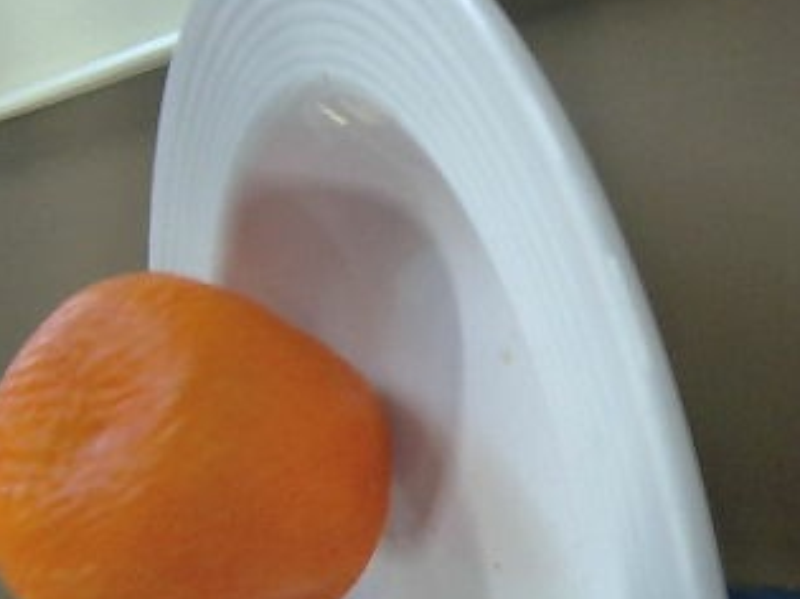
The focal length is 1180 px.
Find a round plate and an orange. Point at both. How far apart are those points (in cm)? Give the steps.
Round plate: at (374, 168), depth ≈ 22.3 cm
Orange: at (181, 468), depth ≈ 22.3 cm
Difference in the image plane ≈ 6.7 cm
Depth difference = 22.3 - 22.3 = 0.0 cm
Straight-line distance = √(difference in the image plane² + depth difference²) = √(6.7² + 0.0²) = 6.7 cm
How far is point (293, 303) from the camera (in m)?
0.258
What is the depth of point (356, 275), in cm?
24.4
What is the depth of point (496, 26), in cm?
15.8
